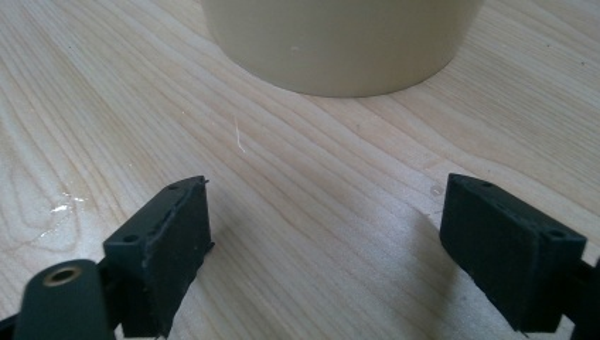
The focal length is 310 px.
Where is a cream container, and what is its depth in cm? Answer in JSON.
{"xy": [340, 43], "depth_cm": 11.0}
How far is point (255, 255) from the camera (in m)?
0.099
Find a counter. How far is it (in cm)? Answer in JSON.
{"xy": [319, 176], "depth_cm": 11.3}
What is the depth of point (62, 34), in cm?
15.2
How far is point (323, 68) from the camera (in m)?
0.120
